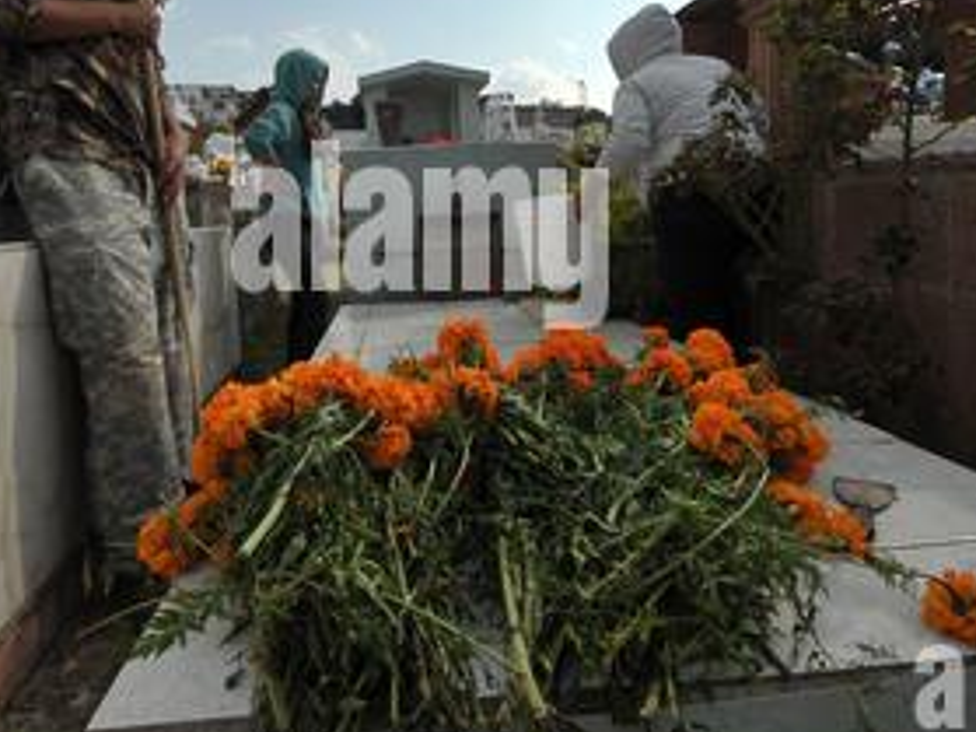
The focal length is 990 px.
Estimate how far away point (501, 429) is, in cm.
160.0
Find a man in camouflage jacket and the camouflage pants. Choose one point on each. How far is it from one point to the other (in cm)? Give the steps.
Man in camouflage jacket: at (96, 134), depth ≈ 209.1 cm
Camouflage pants: at (117, 337), depth ≈ 200.4 cm
Offset across the image ≈ 42.7 cm
Depth offset = 209.1 - 200.4 = 8.7 cm
Total distance = sqrt(offset across the image^2 + depth offset^2) = sqrt(42.7^2 + 8.7^2) = 43.6 cm
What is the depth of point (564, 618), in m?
1.287
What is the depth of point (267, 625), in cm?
125.8
